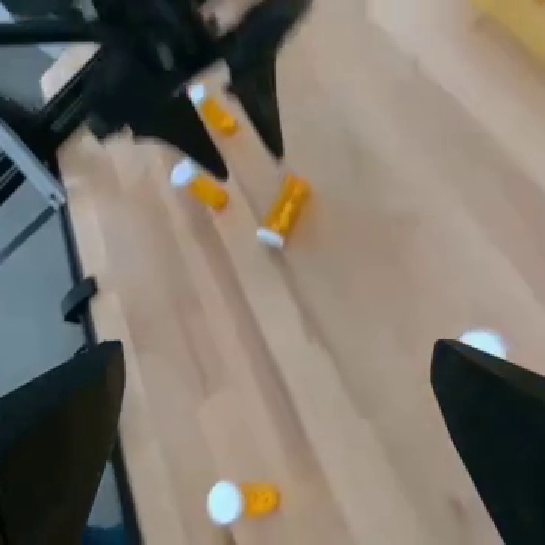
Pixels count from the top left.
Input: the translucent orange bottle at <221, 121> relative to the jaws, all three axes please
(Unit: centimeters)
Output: left 1.9; up 2.6; forward 44.5
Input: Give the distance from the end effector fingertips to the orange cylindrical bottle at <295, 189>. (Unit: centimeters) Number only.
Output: 34.4
